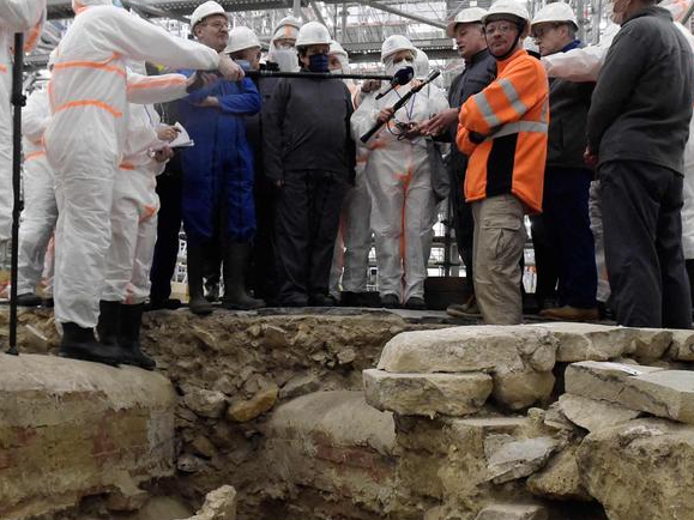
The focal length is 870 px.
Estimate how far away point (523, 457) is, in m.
2.67
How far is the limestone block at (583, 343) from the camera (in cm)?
322.1
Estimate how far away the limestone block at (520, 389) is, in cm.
311.3
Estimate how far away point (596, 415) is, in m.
2.64
